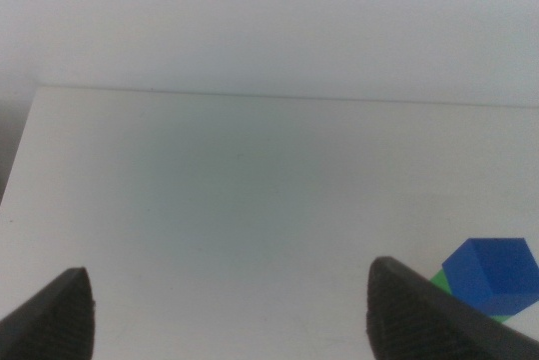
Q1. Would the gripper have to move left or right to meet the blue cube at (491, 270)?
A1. right

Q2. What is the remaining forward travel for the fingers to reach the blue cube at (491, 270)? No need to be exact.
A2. about 22 cm

